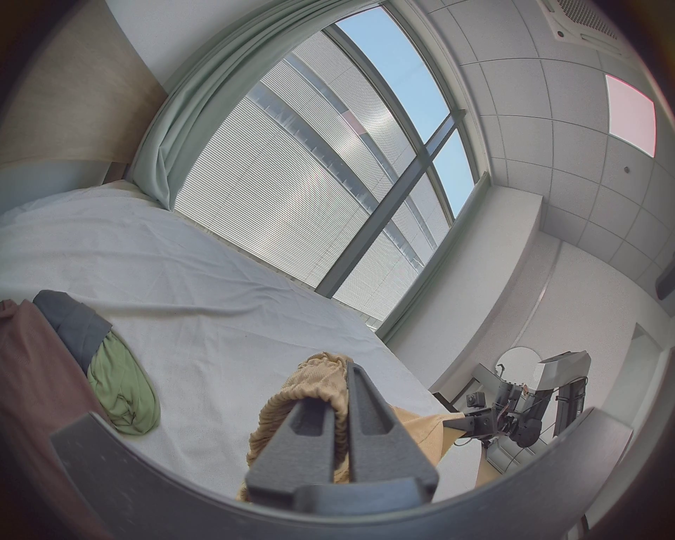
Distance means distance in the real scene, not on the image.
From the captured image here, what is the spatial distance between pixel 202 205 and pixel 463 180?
9.292 feet

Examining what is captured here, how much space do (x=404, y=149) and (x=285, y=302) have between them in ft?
5.423

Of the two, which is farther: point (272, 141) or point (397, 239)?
point (397, 239)

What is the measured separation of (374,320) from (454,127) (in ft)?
7.714

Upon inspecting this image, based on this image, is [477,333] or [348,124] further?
[477,333]

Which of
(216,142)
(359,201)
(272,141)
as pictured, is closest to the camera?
(216,142)

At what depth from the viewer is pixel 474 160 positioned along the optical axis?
1.926 metres

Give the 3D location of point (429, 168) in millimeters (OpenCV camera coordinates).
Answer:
(928, -1022, 1569)

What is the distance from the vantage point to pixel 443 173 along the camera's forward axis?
1.733 m

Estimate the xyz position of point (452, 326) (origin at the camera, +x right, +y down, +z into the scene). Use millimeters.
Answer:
(1239, 601, 1709)

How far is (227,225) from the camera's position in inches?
39.07

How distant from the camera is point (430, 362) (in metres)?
1.687

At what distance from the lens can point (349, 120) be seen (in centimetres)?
107.9

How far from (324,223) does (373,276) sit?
72.3 centimetres

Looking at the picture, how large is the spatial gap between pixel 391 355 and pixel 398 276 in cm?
97.0

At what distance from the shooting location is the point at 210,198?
2.868 feet

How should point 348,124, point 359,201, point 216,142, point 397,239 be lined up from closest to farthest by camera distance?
point 216,142 → point 348,124 → point 359,201 → point 397,239

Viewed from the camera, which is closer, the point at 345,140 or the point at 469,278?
the point at 345,140

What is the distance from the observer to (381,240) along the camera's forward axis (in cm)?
160.7

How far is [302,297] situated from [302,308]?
0.153 meters

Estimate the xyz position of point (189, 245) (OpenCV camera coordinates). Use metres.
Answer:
(-0.619, -0.105, 0.629)

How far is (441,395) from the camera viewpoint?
1.829 metres

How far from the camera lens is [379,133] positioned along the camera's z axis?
124.6 cm
